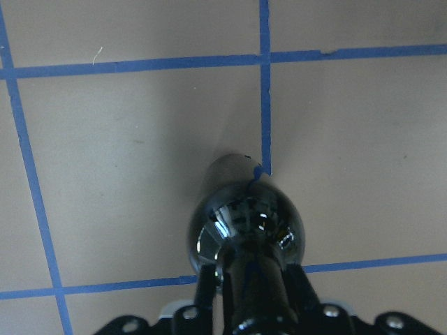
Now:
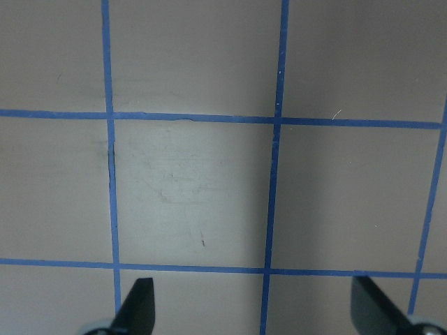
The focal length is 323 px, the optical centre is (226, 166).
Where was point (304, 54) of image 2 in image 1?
out of view
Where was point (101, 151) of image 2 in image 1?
out of view
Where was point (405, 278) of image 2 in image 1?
hidden
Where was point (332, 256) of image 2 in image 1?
[146, 260]
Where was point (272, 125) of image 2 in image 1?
[3, 81]
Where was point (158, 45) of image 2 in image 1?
out of view
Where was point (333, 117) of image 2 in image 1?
[93, 60]
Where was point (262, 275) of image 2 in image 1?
[54, 296]
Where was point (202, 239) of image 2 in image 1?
out of view
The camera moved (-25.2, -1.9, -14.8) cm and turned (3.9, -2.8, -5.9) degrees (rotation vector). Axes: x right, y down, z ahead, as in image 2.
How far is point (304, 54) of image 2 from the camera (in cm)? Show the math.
Match in image 1: out of view, so can't triangulate
Estimated depth ≈ 44.5 cm
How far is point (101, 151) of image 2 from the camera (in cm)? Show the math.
Match in image 1: out of view, so can't triangulate
Estimated depth ≈ 47.7 cm
